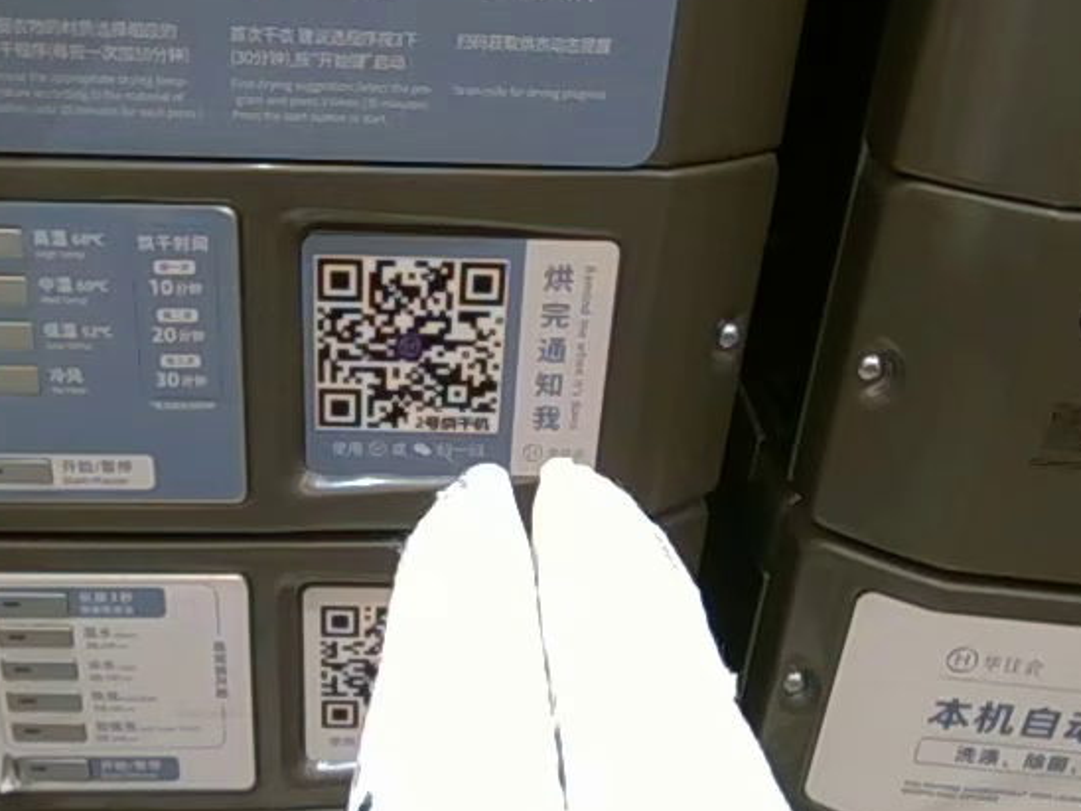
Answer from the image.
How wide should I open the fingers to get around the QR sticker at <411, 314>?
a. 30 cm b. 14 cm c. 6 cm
c. 6 cm
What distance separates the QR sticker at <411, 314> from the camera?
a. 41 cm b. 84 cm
a. 41 cm
